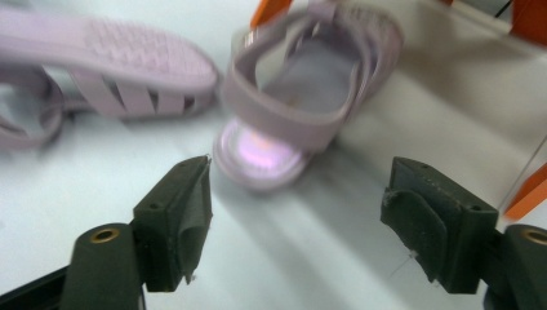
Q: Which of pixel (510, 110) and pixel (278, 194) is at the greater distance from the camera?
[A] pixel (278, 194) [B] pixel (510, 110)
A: B
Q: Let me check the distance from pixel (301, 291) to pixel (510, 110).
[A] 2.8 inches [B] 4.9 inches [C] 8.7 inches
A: C
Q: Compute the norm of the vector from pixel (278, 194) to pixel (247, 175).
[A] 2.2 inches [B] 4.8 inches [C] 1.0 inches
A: C
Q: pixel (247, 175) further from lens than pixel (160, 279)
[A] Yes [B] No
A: A
